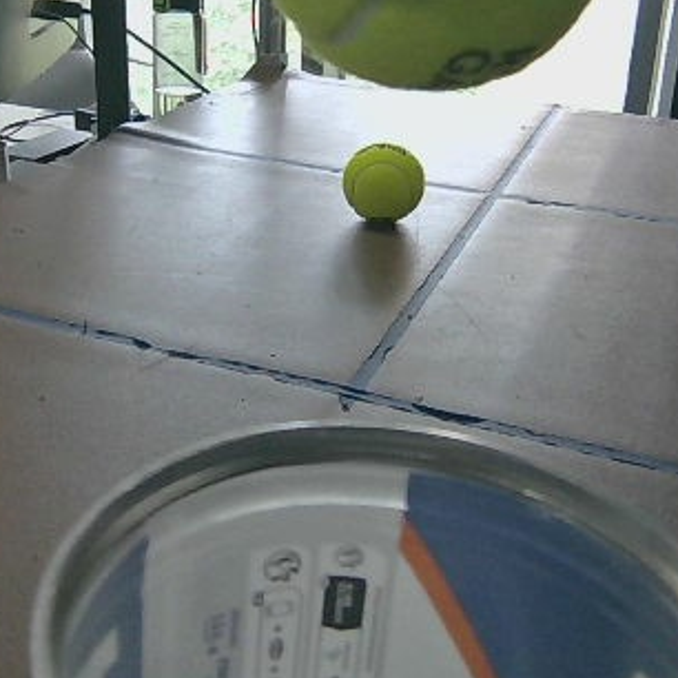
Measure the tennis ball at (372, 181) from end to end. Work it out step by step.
Actual span ≈ 6.6 cm
Edges: (342, 181), (424, 181)
Span in the image = 424 − 342 = 82 px
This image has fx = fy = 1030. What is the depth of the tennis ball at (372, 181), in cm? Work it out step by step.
Distance = focal length × actual span ÷ span in the image = 1030 × 6.6 ÷ 82 = 82.9 cm
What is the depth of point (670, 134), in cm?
117.3
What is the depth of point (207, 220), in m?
0.845
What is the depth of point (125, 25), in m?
1.206
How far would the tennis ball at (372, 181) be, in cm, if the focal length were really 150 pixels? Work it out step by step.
Distance = focal length × actual span ÷ span in the image = 150 × 6.6 ÷ 82 = 12.1 cm
